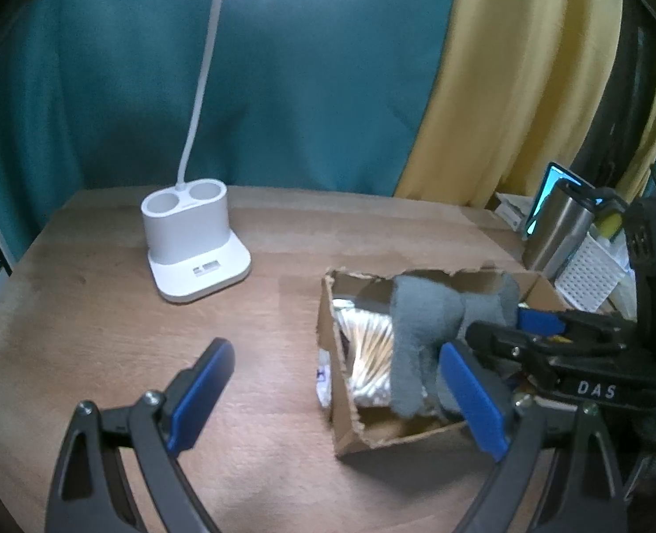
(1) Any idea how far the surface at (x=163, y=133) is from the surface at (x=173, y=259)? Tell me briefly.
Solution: Just about 8.7 in.
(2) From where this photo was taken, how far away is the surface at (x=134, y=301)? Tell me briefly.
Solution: 8.3 in or so.
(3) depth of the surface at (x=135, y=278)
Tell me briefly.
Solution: The camera is 9.1 in from the surface at (x=135, y=278).
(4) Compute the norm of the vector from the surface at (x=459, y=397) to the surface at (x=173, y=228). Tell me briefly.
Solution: The distance is about 9.8 in.
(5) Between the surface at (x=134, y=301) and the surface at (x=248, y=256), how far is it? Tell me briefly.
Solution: They're about 5.1 in apart.
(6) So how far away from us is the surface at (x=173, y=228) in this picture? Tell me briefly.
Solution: I'd estimate 8.6 in.
